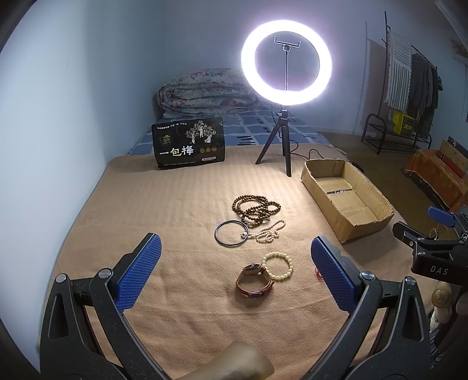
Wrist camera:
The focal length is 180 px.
Q1. Tell me the width of the black snack bag seen at (x=182, y=143) in the real world. In centimeters, please. Return JSON.
A1. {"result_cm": 15.1}

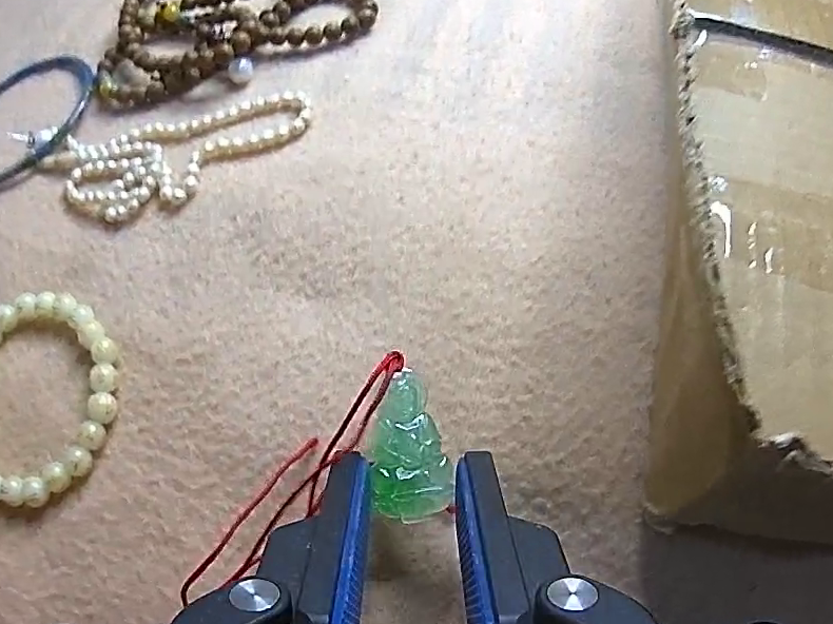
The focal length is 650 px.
Q2. Tell me the width of the green pendant seen at (x=410, y=466) in the real world. In centimeters, please. Return JSON.
A2. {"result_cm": 1.4}

